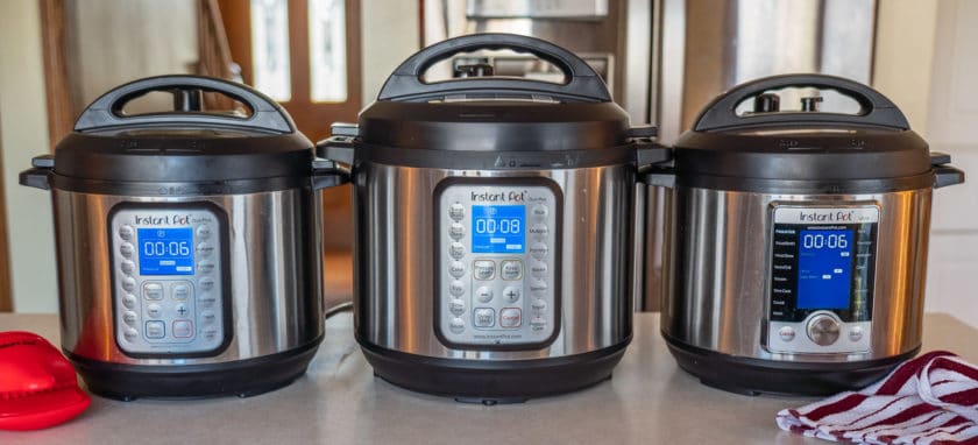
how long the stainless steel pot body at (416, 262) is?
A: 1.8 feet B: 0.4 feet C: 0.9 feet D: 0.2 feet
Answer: C
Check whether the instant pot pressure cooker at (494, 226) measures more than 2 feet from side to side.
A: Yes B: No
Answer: B
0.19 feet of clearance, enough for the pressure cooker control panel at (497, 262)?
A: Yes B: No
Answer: B
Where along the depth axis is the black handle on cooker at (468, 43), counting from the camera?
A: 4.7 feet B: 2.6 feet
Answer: A
